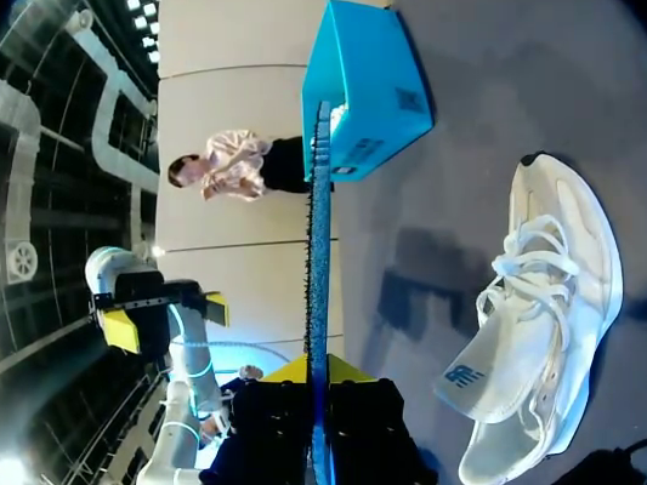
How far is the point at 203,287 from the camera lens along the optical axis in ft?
5.794

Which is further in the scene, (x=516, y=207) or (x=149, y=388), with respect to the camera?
(x=149, y=388)

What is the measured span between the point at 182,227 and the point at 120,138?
14.633 ft

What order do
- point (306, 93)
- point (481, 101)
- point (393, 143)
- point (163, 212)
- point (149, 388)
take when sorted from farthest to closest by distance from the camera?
point (149, 388)
point (163, 212)
point (306, 93)
point (393, 143)
point (481, 101)

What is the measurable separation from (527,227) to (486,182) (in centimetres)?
14.3

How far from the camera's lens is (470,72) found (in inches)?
9.43

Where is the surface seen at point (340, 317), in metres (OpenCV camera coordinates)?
(0.139, 0.600, 1.993)

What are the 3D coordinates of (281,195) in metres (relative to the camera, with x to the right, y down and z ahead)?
(-0.306, -0.342, 1.817)

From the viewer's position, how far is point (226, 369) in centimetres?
165.1

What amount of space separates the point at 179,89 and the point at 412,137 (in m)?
1.981

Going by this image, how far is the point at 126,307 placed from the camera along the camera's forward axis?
0.670 ft

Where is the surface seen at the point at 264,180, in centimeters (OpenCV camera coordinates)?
(-35.8, -38.3, 149.2)

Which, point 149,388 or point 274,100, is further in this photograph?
point 149,388

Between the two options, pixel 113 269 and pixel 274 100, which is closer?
pixel 113 269

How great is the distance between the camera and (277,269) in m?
1.870

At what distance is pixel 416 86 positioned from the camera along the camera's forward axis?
1.105 feet

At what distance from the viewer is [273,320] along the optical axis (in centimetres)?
190.1

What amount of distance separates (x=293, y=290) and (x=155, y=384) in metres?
5.711

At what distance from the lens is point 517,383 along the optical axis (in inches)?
3.69

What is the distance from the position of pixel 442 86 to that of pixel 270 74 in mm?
1820

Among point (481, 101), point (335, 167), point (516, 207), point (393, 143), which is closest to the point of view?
point (516, 207)

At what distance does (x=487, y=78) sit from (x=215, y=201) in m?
1.798

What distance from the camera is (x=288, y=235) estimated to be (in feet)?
6.111
